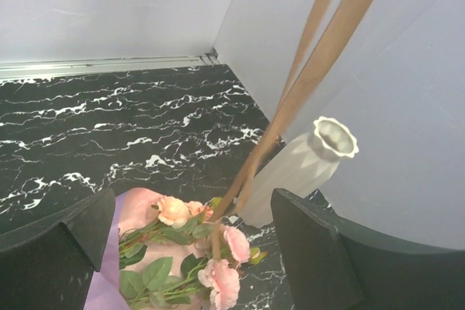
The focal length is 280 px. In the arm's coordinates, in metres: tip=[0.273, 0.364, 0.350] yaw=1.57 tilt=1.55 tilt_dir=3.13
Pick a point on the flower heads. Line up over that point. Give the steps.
Flower heads: at (236, 243)
Where the gripper would land: (118, 309)
Error right in the image ~ 0.158 m
Error up in the image ~ 0.087 m
Image right, in the arm's axes = (cos(yaw), sin(yaw)) = (cos(1.57), sin(1.57)) = (0.001, 1.000)
Image up, in the arm's axes = (-sin(yaw), cos(yaw)) = (-1.000, 0.001)
Move = error right * image right + error up * image up = 0.158 * (0.001, 1.000) + 0.087 * (-1.000, 0.001) = (-0.087, 0.158) m
Goal = tip + move = (0.273, 0.364) + (-0.087, 0.158) = (0.186, 0.522) m
Length of the move = sqrt((-0.087)**2 + 0.158**2) = 0.180 m
Lined up before moving (within 0.02 m)? 0.180 >= 0.02, so no
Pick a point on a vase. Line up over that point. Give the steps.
Vase: at (302, 169)
Where the gripper would land: (118, 309)
Error right in the image ~ 0.208 m
Error up in the image ~ 0.152 m
Image right, in the arm's axes = (cos(yaw), sin(yaw)) = (cos(1.57), sin(1.57)) = (0.001, 1.000)
Image up, in the arm's axes = (-sin(yaw), cos(yaw)) = (-1.000, 0.001)
Move = error right * image right + error up * image up = 0.208 * (0.001, 1.000) + 0.152 * (-1.000, 0.001) = (-0.152, 0.208) m
Goal = tip + move = (0.273, 0.364) + (-0.152, 0.208) = (0.121, 0.572) m
Length of the move = sqrt((-0.152)**2 + 0.208**2) = 0.258 m
Lined up before moving (within 0.02 m)? 0.258 >= 0.02, so no
